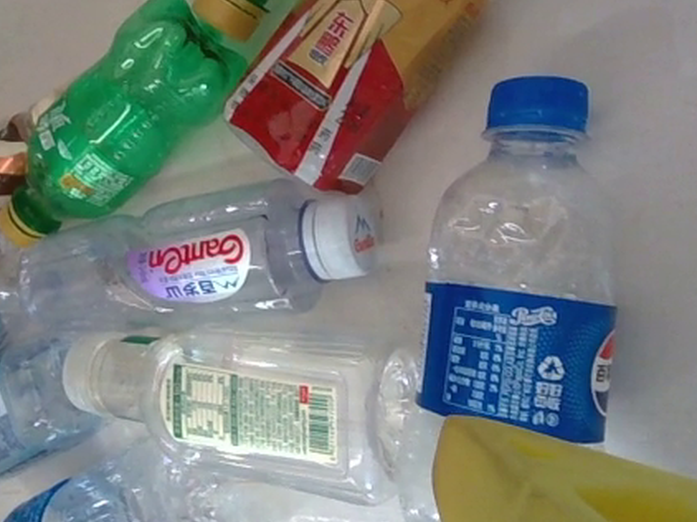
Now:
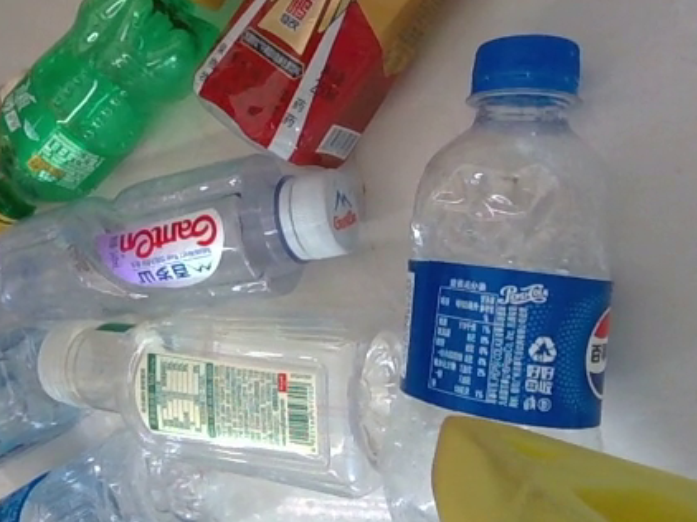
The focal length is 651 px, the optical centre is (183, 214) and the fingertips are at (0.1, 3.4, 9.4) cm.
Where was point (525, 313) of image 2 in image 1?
[535, 333]
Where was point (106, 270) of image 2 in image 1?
[134, 284]
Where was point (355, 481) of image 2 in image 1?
[372, 489]
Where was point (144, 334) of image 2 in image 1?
[170, 346]
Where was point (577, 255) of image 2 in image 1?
[584, 281]
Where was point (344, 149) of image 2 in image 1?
[364, 176]
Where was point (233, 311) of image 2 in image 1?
[255, 326]
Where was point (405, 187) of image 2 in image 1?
[422, 213]
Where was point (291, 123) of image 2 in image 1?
[317, 150]
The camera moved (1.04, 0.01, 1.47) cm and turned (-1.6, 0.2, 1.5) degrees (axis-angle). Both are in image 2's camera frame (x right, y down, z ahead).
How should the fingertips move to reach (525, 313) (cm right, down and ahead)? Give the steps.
In image 1: (535, 333)
Lens distortion: small
With the camera's turn undone = (535, 333) rotated by (1.6, -0.2, -1.5) degrees = (533, 305)
Disparity in x = 533 - 525 = 8 px, too small to triangulate
Depth by eye ≈ 17.3 cm
Right of the camera = (x - centre x) * depth / focal length = (525 - 183) * 17.3 / 651 = 9.1 cm
Down from the camera = (y - centre y) * depth / focal length = (313 - 214) * 17.3 / 651 = 2.6 cm
Offset = (right, down, depth) - fingertips = (9.1, 2.6, 17.3) - (0.1, 3.4, 9.4) = (9.0, -0.8, 7.9) cm
If I closed now, would that point be between the fingertips? no
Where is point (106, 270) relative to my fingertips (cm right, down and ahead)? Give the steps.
In image 1: (134, 284)
Lens distortion: small
With the camera's turn undone = (134, 284) rotated by (1.6, -0.2, -1.5) degrees = (133, 267)
Disparity in x = 133 - 106 = 27 px
Pixels from centre = 133 - 183 = -50 px
Depth = (focal length * move right - pixels from centre * move ahead) / disparity = (651 * 1.04 - (-50) * 1.47) / 27 = (677.04 - (-73.5)) / 27 = 750.54 / 27 = 27.8 cm
Right of the camera = (x - centre x) * depth / focal length = (106 - 183) * 27.8 / 651 = -3.3 cm
Down from the camera = (y - centre y) * depth / focal length = (270 - 214) * 27.8 / 651 = 2.4 cm
Offset = (right, down, depth) - fingertips = (-3.3, 2.4, 27.8) - (0.1, 3.4, 9.4) = (-3.4, -1.0, 18.4) cm
If I closed now, would that point be between the fingertips? no
